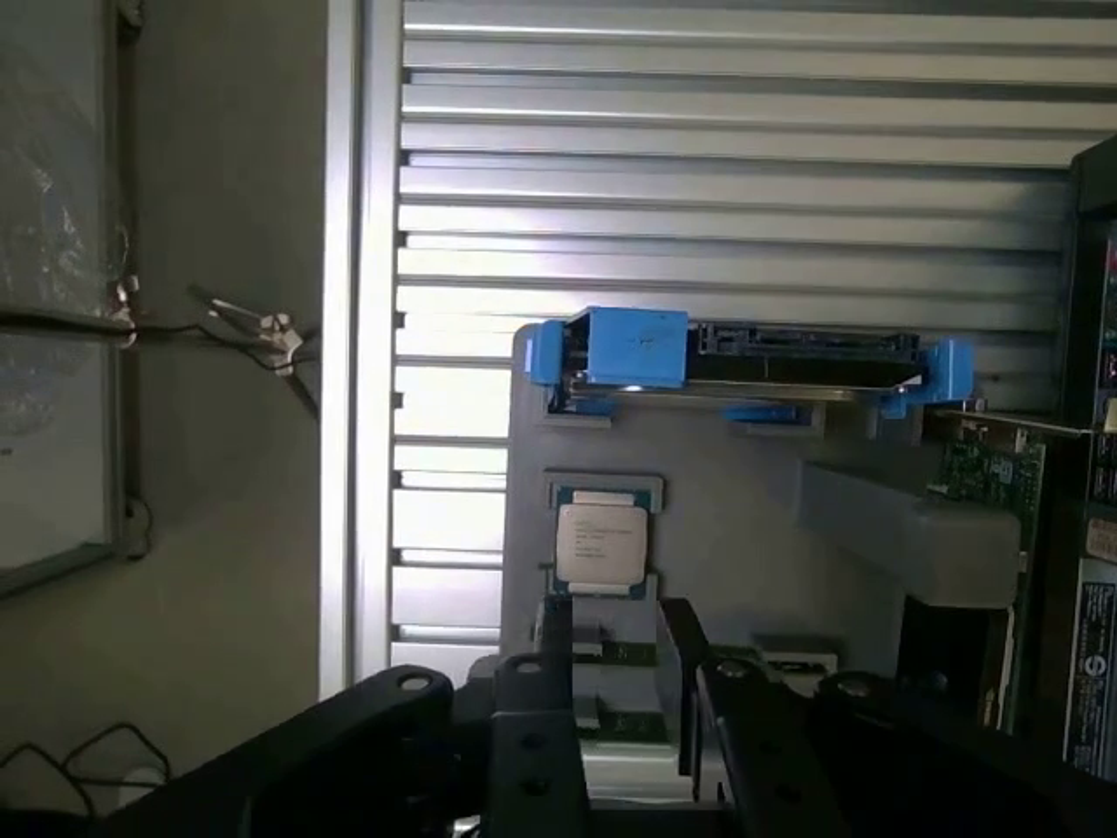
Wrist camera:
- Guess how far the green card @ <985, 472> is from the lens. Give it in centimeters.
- The camera is 28.4 centimeters from the green card @ <985, 472>.
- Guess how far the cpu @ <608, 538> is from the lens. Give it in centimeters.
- The camera is 32.6 centimeters from the cpu @ <608, 538>.
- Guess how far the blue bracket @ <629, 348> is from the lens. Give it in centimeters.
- The camera is 18.2 centimeters from the blue bracket @ <629, 348>.
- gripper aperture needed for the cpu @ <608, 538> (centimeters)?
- Something like 4.4 centimeters.
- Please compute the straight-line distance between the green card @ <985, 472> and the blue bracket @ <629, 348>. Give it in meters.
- Straight line: 0.194 meters.
